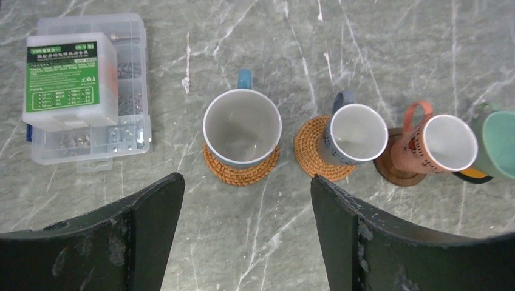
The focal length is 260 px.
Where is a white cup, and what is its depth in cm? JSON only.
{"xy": [356, 133], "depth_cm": 33.9}
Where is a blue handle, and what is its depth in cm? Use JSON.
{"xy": [245, 79], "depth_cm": 29.9}
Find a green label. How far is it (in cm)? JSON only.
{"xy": [79, 91], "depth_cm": 28.9}
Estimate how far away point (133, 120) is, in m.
0.337
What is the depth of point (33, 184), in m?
0.343
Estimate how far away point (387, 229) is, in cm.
7.2
